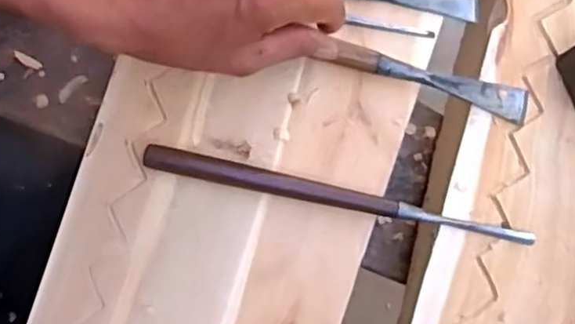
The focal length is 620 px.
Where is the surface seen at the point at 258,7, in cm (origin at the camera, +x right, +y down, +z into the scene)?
(-1.6, -8.3, 33.2)

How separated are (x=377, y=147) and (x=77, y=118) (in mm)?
238

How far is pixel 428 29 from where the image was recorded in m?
0.474

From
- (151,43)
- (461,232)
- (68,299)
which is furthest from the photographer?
(461,232)

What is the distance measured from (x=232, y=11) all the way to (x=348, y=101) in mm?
143

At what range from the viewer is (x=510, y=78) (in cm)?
46.1

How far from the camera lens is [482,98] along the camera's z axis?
1.494ft

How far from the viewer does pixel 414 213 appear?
42.9 cm

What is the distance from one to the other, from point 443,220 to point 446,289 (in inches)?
1.76

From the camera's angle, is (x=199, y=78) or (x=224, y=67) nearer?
(x=224, y=67)

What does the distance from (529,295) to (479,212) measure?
6.0 cm

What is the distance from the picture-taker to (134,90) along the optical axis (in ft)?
1.414

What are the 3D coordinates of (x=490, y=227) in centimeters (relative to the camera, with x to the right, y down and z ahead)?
(13.2, 4.2, 43.9)

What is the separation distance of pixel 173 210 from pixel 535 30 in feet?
0.952

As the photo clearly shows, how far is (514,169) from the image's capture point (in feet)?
1.486

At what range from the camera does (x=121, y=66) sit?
1.413 feet

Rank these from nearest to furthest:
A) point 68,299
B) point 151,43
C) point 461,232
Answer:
point 151,43, point 68,299, point 461,232

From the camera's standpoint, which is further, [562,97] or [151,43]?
[562,97]

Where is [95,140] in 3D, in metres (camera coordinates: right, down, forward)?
(-0.135, -0.015, 0.422)

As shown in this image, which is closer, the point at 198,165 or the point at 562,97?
the point at 198,165

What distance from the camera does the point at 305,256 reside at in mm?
429

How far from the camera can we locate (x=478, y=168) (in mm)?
450

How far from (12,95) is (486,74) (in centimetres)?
36.7
